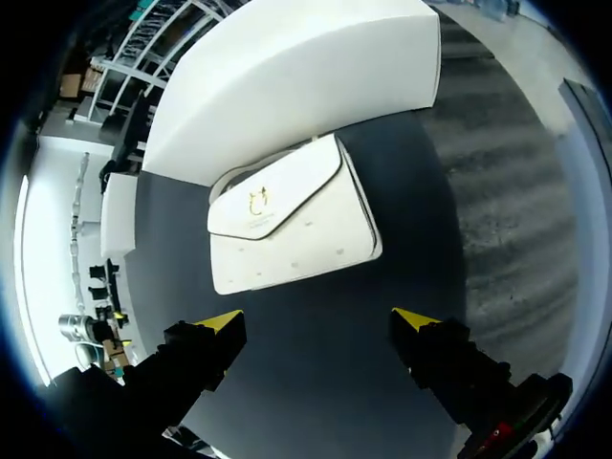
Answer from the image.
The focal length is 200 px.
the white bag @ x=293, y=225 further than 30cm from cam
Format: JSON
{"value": false}
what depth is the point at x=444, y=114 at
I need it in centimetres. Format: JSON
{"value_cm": 17.7}
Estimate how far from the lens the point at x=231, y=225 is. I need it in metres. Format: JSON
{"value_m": 0.217}
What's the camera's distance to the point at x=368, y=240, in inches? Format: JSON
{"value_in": 6.2}
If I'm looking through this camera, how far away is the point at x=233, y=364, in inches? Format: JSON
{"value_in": 12.0}
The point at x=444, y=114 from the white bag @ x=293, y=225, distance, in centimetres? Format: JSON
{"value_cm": 22.7}
